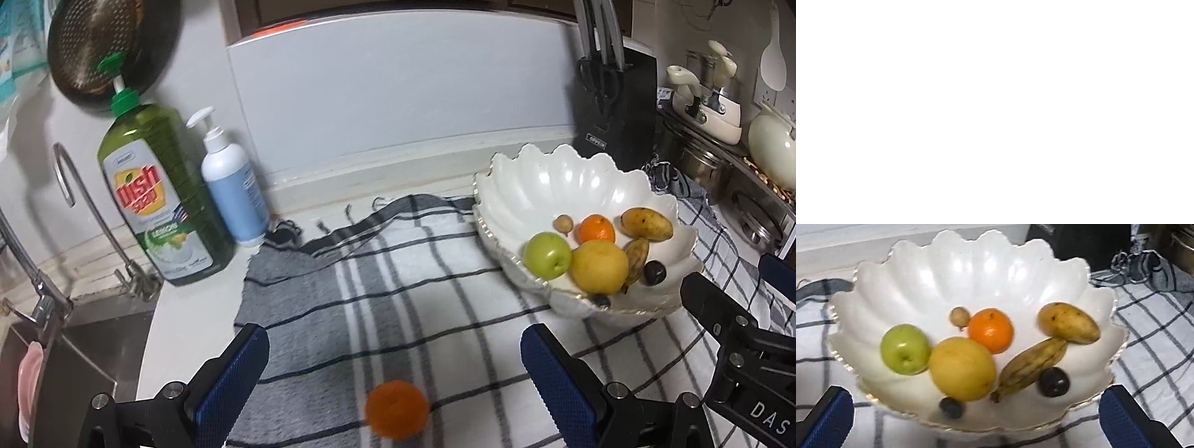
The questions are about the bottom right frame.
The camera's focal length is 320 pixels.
**Question:** The mango near (1068, 323) — depth, in inches?
**Answer:** 11.5

**Question:** Determine the physical width of the mango near (1068, 323). Use inches.
**Answer:** 1.4

**Question:** the yellow fruit near (962, 368) how wide
Use inches.
**Answer:** 2.2

**Question:** Please identify which of the white scalloped bowl near (971, 264) and the banana near (1030, 368) is nearest the camera.
**Answer:** banana

**Question:** In this picture, how far from the camera is the yellow fruit near (962, 368), in inches?
**Answer:** 9.8

**Question:** How far does the white scalloped bowl near (971, 264) sit from the banana near (1030, 368), in inches?
**Answer:** 6.9

